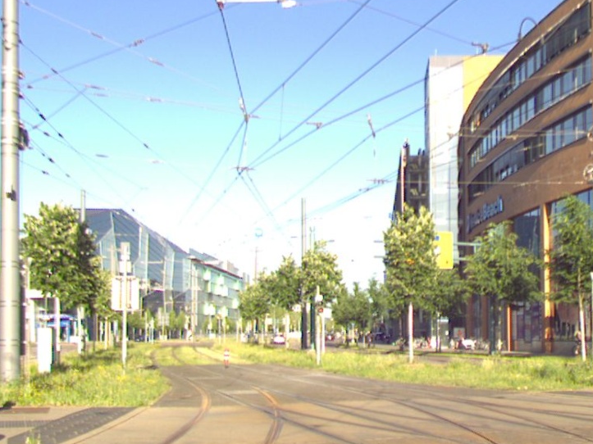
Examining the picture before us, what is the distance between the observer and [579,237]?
39110 millimetres

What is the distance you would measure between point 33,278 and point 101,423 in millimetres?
17346

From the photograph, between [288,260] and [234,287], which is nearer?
[288,260]

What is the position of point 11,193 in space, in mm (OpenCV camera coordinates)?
(-6699, -613, 19899)

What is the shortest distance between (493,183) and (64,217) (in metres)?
45.4

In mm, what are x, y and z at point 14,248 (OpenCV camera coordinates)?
(-6680, 642, 19864)

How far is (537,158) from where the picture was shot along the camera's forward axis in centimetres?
5827

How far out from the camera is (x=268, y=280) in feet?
179

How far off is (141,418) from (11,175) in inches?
330

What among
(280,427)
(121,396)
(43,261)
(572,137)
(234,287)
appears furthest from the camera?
(234,287)

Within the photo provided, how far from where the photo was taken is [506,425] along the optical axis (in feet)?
37.4

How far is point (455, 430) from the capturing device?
10949 mm

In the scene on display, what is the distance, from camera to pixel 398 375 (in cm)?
2489

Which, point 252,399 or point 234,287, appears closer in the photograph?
point 252,399

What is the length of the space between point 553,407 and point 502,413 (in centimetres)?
115

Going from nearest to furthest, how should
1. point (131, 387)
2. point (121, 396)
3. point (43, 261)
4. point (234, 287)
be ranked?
1. point (121, 396)
2. point (131, 387)
3. point (43, 261)
4. point (234, 287)

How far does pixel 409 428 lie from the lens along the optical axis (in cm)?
1146

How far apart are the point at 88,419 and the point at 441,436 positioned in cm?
594

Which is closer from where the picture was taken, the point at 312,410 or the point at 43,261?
the point at 312,410

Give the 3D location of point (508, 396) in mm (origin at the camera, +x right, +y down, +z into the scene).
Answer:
(4381, 3480, 16440)

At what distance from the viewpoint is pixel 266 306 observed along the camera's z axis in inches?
2557

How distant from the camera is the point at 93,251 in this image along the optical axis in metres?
30.6

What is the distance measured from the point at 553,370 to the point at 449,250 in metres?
27.0
